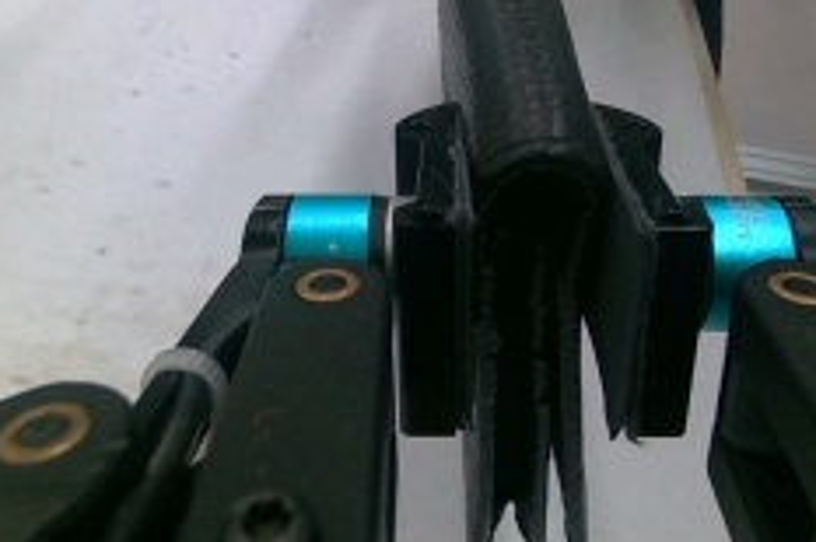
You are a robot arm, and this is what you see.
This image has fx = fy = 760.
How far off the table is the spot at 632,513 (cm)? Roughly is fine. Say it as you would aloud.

zero centimetres

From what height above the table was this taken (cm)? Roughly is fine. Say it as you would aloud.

eighteen centimetres

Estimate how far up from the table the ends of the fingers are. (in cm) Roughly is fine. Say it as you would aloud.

ten centimetres

